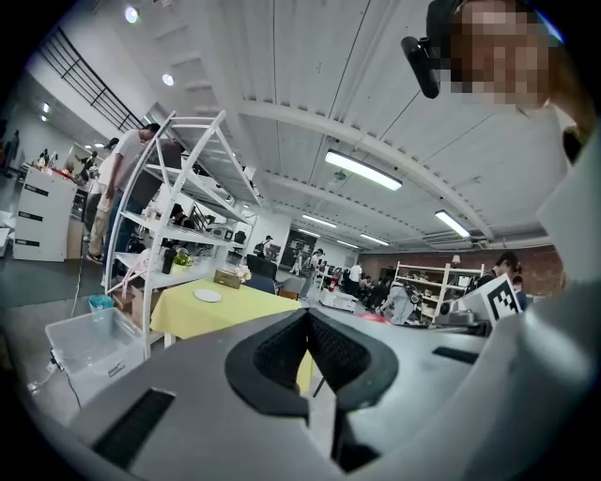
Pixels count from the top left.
For this image, determine the depth of point (260,138). 2.17 m
What is the depth value of point (238,145)? 2.05 m
Give the depth of point (428,226) relative to the camera. 3.13 m
